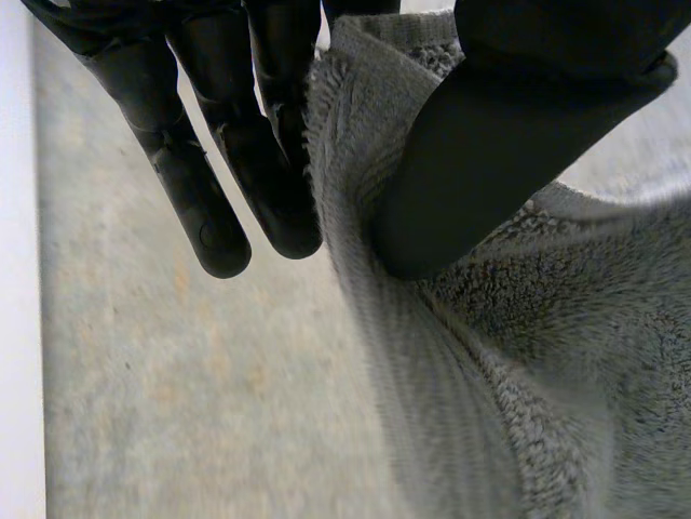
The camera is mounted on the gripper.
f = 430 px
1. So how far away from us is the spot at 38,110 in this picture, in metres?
Approx. 0.776 m
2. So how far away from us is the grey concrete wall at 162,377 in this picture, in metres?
Approx. 0.669 m
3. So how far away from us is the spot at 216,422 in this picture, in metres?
Approx. 0.657 m
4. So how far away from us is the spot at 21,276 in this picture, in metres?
Approx. 0.663 m
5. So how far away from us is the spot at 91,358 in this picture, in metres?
Approx. 0.668 m
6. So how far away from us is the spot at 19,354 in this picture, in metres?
Approx. 0.612 m
